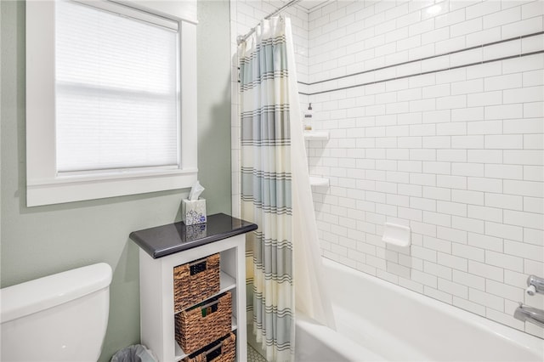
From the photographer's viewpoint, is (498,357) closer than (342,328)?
Yes

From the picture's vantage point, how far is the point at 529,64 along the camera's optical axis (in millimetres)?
1357

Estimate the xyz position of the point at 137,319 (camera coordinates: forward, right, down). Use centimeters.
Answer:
(148, -76, 78)

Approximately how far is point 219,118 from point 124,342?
1436 mm

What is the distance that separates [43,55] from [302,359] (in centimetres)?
203

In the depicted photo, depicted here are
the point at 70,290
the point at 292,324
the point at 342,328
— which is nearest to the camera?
the point at 70,290

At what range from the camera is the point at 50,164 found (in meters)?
1.18

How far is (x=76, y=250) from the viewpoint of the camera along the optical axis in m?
1.28

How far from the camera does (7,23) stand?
1.09 metres

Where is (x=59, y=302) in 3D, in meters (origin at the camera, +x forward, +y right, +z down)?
(1.05, -0.86, 0.49)

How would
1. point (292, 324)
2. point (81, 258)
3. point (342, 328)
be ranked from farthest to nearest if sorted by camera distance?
point (342, 328), point (292, 324), point (81, 258)

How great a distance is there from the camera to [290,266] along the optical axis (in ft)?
5.00

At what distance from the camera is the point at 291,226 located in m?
1.51

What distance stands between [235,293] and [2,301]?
1.02 metres

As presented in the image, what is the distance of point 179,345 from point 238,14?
212 cm

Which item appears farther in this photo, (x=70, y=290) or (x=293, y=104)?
(x=293, y=104)

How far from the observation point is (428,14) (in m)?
1.69

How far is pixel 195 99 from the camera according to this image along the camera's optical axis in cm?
163

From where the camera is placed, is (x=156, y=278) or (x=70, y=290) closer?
(x=70, y=290)

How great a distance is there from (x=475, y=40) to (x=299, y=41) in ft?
4.49

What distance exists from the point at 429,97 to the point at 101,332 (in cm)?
225

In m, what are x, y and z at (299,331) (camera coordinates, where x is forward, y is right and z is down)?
(1.55, 0.16, 0.90)

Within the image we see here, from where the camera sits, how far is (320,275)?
153 cm
